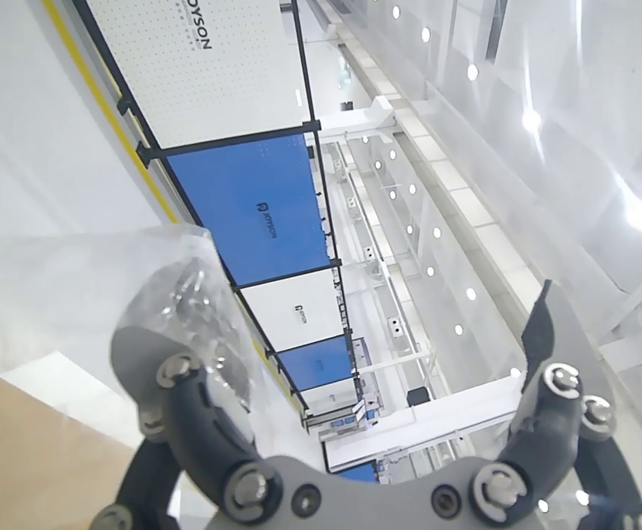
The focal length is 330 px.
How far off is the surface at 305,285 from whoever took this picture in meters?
~3.56 m
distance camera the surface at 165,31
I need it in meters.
~1.89 m
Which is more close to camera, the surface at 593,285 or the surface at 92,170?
the surface at 92,170
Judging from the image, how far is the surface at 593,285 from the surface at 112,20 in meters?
~5.77 m
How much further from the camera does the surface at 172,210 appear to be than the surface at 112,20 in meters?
~0.78 m
